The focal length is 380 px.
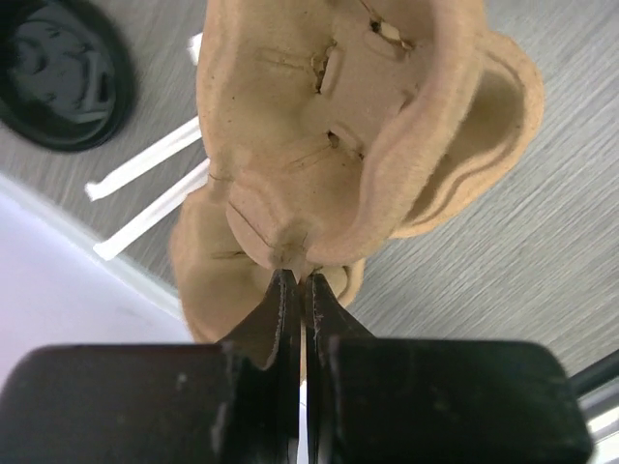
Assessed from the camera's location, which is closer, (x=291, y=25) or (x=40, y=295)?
(x=291, y=25)

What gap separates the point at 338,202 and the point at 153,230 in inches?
7.28

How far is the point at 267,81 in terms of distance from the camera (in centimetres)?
14.4

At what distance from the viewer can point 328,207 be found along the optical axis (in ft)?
0.446

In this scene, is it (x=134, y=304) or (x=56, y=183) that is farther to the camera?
(x=134, y=304)

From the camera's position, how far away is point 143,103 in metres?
0.236

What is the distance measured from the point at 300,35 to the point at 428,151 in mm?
78

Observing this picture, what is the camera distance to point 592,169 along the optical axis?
0.203 metres

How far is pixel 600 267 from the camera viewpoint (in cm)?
22.4

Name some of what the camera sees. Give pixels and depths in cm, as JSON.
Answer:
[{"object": "round black lid", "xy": [60, 72], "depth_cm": 22.3}, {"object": "moulded brown cup tray", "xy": [338, 135], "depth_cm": 15.1}]

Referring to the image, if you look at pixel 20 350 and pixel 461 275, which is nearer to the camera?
pixel 461 275

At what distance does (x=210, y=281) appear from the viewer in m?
0.171

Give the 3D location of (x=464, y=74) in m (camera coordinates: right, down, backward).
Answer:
(0.035, -0.036, -0.085)

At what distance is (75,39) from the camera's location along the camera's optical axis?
0.212 metres

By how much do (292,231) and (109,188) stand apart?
0.192 m

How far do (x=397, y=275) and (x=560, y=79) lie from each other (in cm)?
14.0

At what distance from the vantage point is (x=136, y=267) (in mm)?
292

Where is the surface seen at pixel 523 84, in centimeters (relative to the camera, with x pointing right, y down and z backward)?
(8.7, -6.1, -15.4)
